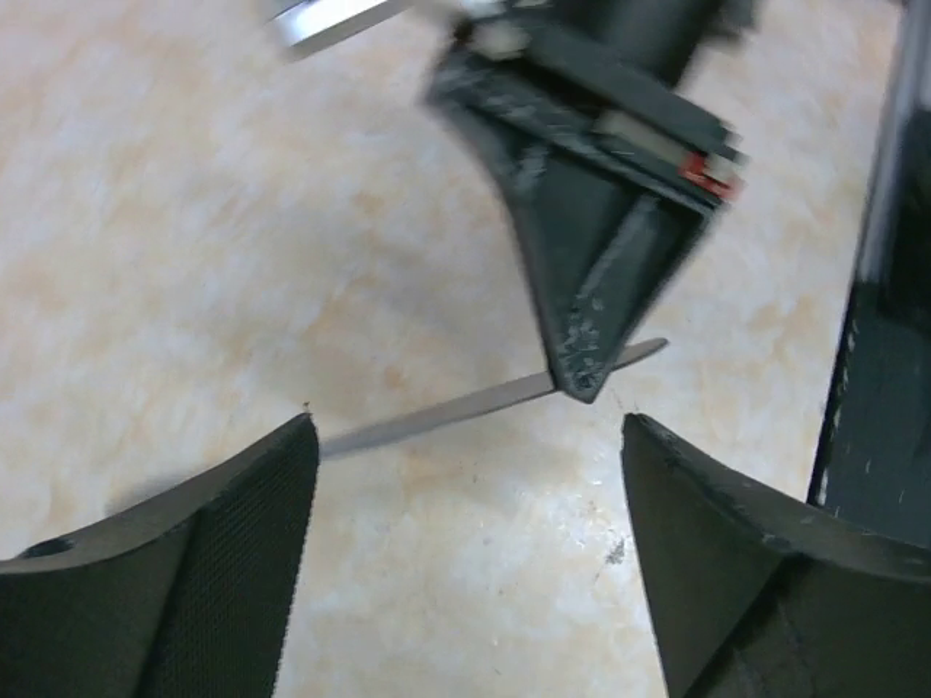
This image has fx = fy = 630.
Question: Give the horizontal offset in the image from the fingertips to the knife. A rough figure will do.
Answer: Right: 28 mm

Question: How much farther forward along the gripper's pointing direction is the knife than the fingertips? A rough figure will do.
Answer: 109 mm

